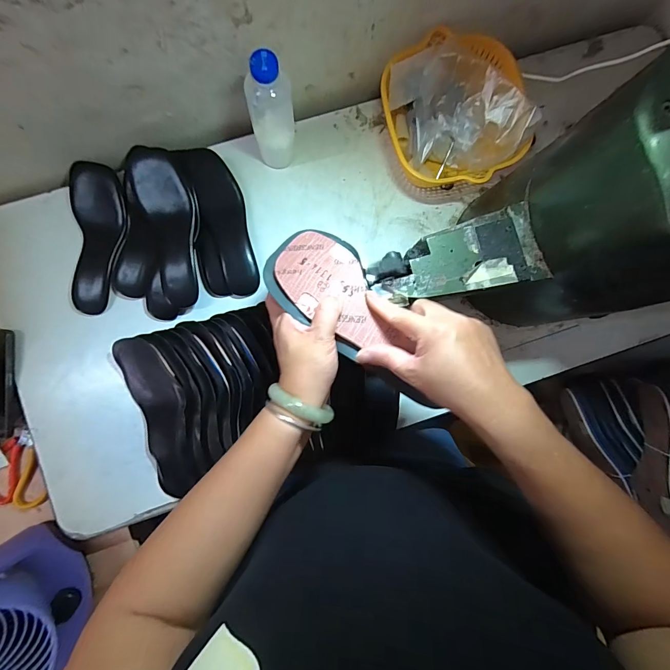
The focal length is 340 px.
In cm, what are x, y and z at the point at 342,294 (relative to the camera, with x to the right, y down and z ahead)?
(0.8, -4.1, 33.8)

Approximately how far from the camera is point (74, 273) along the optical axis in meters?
0.508

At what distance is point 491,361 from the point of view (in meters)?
0.281

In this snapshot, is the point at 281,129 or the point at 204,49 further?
the point at 281,129

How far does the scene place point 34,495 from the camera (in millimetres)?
551

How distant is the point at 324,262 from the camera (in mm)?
356

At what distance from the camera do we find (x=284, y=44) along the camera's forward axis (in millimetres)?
428

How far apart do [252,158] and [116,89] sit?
18.4cm

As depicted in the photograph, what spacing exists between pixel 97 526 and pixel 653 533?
65.6cm

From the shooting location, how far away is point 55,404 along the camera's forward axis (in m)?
0.508

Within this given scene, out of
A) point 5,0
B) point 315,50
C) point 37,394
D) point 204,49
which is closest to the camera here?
point 5,0

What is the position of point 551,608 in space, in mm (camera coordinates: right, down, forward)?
(190, 240, 297)

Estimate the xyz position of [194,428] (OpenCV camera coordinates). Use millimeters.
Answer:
(-197, 131, 473)

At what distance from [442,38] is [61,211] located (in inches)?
24.23

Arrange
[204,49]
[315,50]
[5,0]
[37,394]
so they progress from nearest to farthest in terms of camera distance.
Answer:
[5,0] < [204,49] < [315,50] < [37,394]

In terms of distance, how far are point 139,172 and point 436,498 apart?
0.592 meters

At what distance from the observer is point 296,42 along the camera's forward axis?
0.433 meters

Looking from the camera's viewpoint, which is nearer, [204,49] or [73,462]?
[204,49]

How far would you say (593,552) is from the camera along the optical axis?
263mm

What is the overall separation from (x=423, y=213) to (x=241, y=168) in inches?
11.70

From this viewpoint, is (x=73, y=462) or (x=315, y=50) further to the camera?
(x=73, y=462)

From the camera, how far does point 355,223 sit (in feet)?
1.788

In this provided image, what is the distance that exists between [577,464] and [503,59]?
1.802ft
